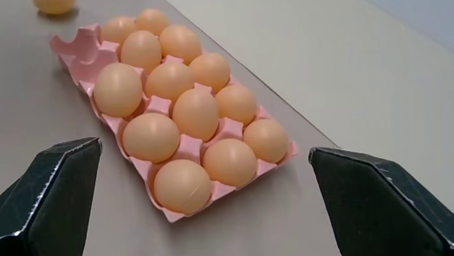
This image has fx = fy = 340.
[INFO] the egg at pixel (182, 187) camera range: 8.9 in
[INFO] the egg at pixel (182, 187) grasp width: 1.6 in
